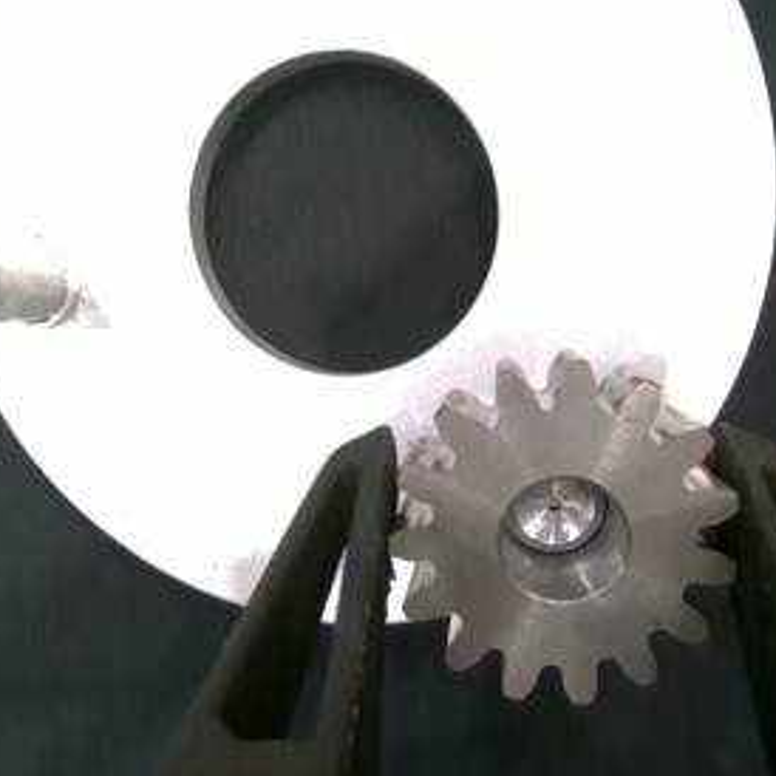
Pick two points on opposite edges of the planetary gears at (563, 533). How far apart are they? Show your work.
Physical size ≈ 3.7 cm
Opposite edges: (553, 667), (578, 359)
Size in the image = √((578 - 553)² + (667 - 359)²) = 309 px
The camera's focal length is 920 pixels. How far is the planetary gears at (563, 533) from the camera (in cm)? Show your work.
Depth = focal length · physical size / size in the image = 920 · 3.7 / 309 = 11.0 cm
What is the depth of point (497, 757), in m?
0.17
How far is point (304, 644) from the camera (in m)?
0.09
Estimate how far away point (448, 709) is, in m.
0.17
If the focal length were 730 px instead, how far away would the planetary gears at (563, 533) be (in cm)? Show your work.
Depth = focal length · physical size / size in the image = 730 · 3.7 / 309 = 8.7 cm
